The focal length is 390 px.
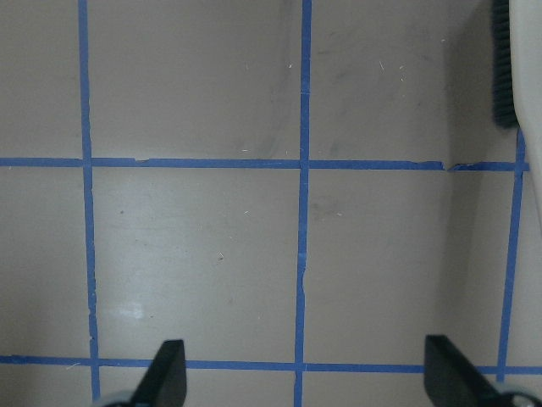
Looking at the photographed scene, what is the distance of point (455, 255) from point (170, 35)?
0.40 metres

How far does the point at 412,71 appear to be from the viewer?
42.2cm

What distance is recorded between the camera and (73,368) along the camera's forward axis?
1.558 feet

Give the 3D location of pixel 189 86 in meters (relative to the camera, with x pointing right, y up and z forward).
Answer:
(-0.090, 0.129, 0.429)

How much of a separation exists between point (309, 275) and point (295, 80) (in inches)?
8.63

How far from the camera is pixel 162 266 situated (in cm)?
45.6

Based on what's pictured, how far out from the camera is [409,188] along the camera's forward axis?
1.437ft

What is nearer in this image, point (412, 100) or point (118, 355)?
point (412, 100)

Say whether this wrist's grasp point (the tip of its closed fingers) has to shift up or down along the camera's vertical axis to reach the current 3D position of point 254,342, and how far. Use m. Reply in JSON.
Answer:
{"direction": "down", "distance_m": 0.104}

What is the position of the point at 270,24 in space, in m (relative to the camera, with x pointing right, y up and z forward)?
(-0.002, 0.193, 0.419)

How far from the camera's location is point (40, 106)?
435mm

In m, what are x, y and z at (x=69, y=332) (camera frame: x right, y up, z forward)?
(-0.243, -0.153, 0.469)

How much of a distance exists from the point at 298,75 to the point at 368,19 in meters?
0.09

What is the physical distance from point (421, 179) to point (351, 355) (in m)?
0.22

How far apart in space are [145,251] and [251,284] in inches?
5.08

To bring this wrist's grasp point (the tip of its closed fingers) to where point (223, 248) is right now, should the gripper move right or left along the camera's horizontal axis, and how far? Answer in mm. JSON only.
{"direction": "left", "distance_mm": 68}

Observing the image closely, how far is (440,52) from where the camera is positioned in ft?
1.37

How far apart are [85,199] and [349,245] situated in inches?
12.02

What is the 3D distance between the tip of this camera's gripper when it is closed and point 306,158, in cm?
29.8

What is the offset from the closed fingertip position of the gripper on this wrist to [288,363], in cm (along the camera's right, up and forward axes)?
(0.7, -13.1, 30.7)

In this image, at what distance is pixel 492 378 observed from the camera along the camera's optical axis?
465mm

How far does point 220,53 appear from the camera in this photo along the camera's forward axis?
424 mm

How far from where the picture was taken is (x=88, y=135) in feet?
1.44

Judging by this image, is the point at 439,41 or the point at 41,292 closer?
the point at 439,41

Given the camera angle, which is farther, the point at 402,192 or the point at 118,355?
the point at 118,355
